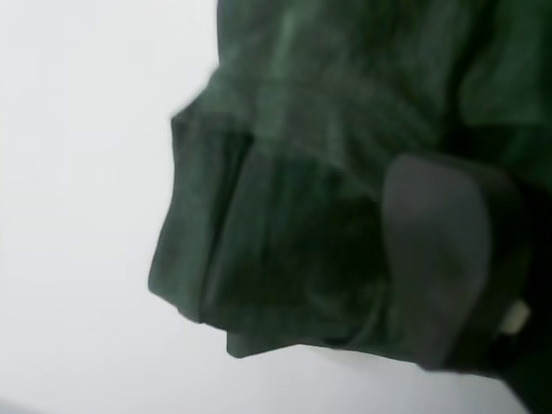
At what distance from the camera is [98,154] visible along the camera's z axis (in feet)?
0.784

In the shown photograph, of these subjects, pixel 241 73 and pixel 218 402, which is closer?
pixel 241 73

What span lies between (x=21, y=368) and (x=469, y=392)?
280mm

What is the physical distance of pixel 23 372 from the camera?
0.333 m

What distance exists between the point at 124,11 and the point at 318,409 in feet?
0.717

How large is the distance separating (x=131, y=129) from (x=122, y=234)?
0.059 metres

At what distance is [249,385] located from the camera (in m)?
0.280

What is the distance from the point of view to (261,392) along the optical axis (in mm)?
281

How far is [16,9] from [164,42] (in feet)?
0.247

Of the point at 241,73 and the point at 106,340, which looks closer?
the point at 241,73

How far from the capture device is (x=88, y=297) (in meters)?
0.284

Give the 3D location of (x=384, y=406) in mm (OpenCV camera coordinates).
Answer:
(52, 99, 262)

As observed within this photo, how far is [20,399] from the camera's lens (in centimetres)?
34.9

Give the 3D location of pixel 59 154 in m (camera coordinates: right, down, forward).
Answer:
(-0.110, -0.027, 0.246)

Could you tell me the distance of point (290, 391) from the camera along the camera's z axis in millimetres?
275

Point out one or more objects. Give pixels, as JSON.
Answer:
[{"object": "rumpled t-shirt", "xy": [381, 78]}]

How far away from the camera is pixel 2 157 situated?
255 mm

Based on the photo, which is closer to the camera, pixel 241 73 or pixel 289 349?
pixel 241 73
